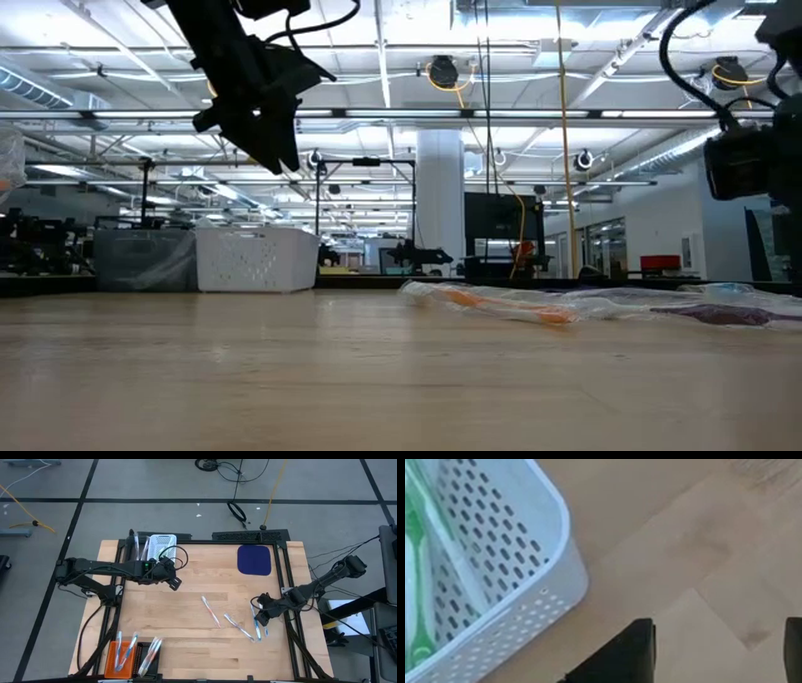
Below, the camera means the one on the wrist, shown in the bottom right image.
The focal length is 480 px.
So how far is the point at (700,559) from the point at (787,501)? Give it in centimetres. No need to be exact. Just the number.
6
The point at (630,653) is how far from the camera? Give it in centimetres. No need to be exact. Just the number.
9
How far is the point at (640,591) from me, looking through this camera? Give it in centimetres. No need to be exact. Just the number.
26
